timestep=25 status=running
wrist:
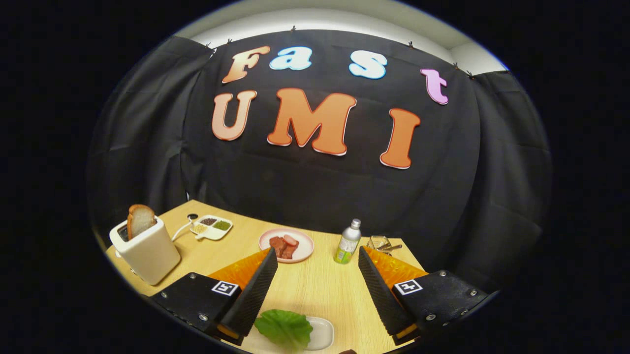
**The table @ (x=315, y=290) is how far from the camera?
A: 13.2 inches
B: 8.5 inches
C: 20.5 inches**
A

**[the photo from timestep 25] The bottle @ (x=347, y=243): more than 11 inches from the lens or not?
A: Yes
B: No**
A

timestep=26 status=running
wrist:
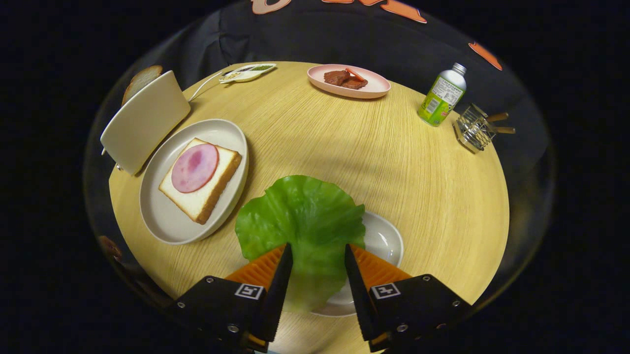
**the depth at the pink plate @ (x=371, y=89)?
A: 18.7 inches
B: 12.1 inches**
B

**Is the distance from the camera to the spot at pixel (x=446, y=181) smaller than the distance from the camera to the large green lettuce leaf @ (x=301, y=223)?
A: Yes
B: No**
B

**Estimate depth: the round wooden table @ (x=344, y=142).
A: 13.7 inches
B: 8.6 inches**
B

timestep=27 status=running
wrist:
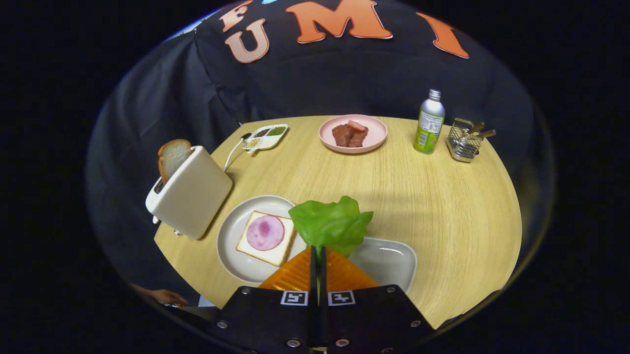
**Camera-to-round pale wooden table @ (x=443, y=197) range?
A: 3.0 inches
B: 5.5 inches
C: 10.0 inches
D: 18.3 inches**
C

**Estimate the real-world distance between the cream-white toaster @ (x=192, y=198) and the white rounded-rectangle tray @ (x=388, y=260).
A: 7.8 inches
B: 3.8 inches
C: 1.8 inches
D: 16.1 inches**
D

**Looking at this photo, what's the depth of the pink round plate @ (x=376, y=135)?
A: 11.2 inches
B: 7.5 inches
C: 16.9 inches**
C

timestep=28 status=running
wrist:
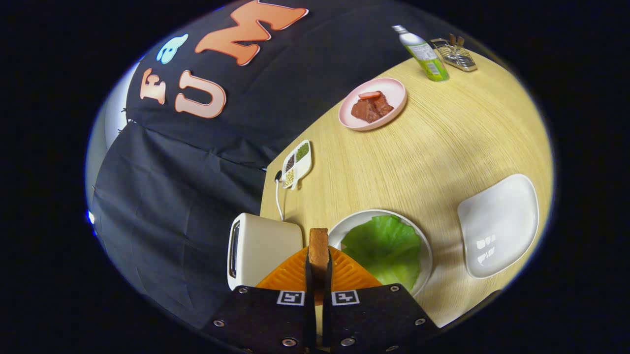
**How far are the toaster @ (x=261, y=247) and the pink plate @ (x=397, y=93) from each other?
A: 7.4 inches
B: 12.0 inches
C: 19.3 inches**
C

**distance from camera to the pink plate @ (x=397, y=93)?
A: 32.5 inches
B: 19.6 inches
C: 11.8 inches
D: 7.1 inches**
C

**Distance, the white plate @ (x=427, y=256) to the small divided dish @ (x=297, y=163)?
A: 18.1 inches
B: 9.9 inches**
A

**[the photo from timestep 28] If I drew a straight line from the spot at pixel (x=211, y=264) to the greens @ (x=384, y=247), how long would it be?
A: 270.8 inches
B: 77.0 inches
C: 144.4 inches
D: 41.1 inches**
D

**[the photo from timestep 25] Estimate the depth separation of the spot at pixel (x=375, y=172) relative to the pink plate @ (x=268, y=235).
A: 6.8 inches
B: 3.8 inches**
B

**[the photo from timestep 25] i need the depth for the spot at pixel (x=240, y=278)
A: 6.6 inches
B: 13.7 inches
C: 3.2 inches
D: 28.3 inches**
C

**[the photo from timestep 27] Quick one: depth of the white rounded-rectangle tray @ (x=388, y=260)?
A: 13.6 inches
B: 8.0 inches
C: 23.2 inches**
B

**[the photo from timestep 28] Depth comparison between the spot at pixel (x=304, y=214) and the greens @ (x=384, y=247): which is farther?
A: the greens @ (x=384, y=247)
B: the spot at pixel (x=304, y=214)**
B

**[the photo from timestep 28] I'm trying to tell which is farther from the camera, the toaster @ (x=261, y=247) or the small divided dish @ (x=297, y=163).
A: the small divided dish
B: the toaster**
A

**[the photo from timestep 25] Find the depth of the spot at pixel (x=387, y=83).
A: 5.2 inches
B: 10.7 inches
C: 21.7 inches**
C

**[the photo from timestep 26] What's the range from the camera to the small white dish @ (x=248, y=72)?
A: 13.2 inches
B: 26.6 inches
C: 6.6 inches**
A

